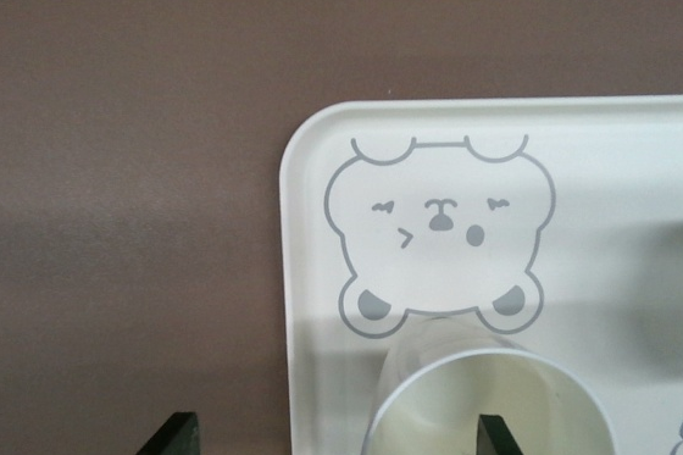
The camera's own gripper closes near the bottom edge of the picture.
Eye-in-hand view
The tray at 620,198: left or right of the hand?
Right.

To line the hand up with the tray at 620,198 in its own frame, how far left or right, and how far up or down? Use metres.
Right: 0.125 m and up: 0.086 m.

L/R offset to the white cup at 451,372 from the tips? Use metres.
Right: 0.049 m.

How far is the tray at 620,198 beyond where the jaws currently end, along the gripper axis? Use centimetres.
Approximately 5.7 cm.

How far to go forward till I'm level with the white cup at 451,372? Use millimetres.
Approximately 53 mm.

